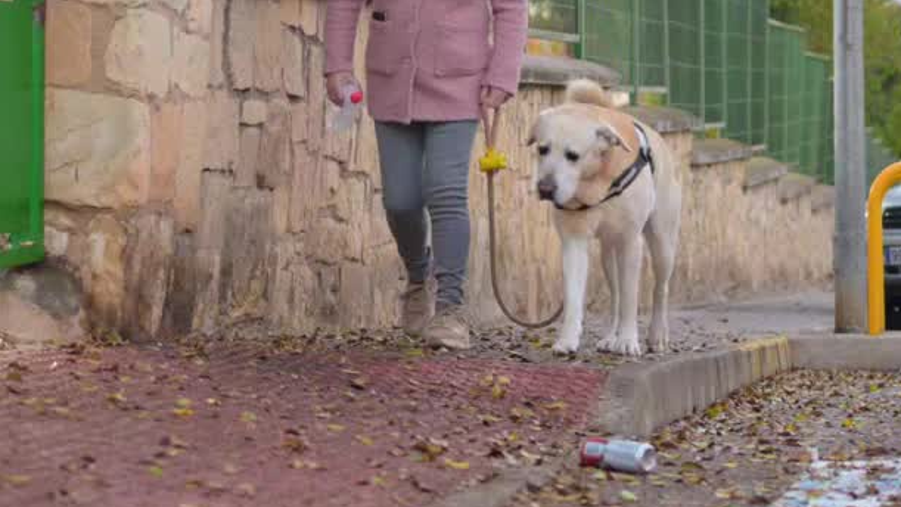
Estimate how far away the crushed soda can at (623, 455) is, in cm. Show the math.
Edges: (579, 451), (657, 459)
Real span ≈ 25.0 cm
Span in the image = √((657 - 579)² + (459 - 451)²) = 78 px
Focal length ≈ 2170 px
Depth = focal length · real span / span in the image = 2170 · 25.0 / 78 = 695.5 cm
